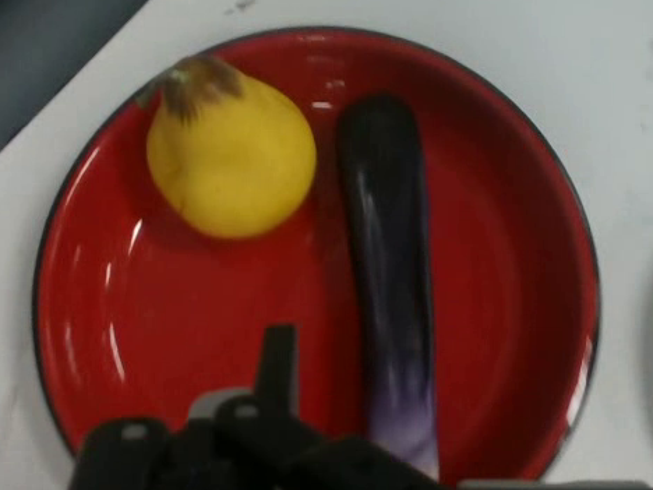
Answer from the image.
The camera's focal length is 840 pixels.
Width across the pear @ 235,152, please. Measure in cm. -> 7.5
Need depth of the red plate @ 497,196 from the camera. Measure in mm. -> 394
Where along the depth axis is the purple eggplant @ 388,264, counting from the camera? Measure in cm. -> 36.8
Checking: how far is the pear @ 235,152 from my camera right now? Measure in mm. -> 360
